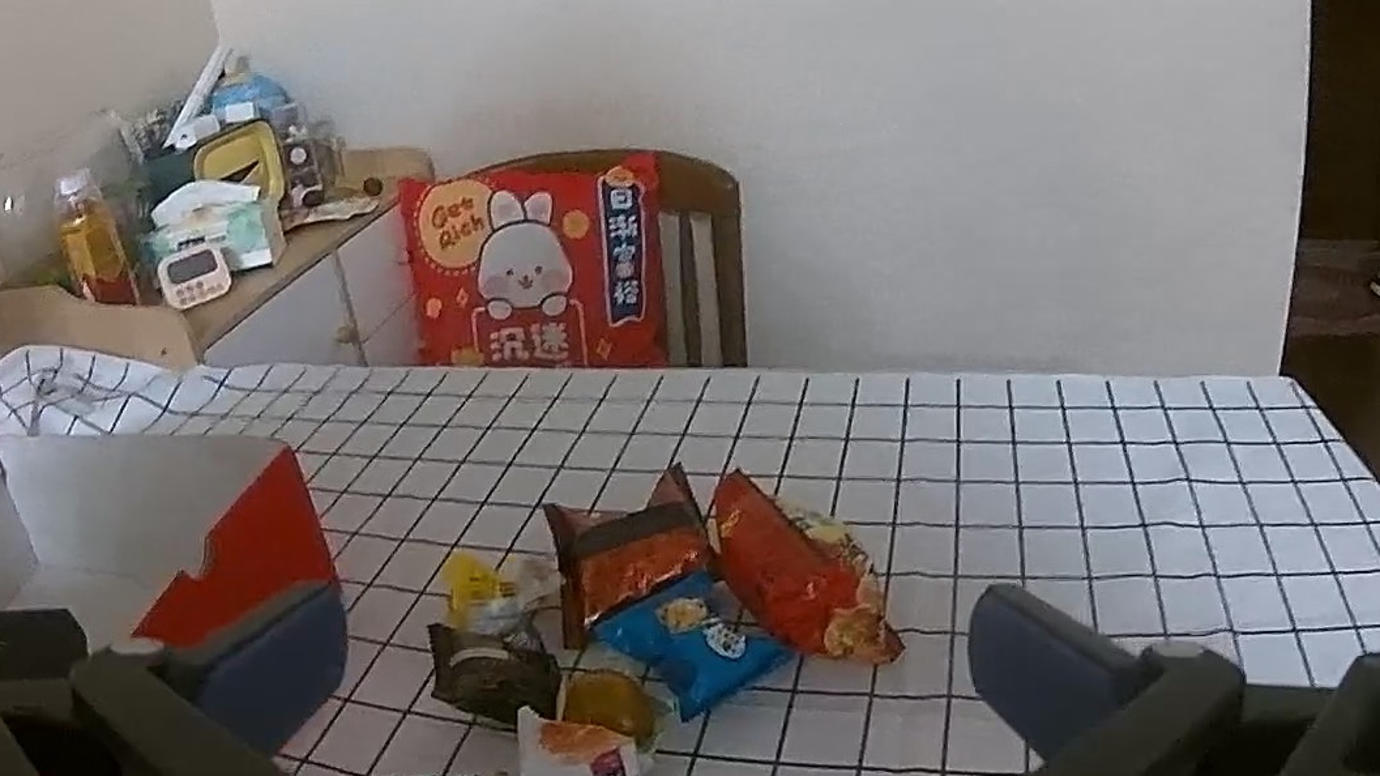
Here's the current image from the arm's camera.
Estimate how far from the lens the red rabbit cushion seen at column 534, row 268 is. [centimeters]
Approximately 125.4 centimeters.

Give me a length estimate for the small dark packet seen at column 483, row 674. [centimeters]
I make the small dark packet seen at column 483, row 674 about 5.9 centimeters.

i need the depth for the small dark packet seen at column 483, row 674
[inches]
It's about 16.7 inches away.

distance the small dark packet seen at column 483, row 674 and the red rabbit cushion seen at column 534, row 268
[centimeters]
I get 87.6 centimeters.

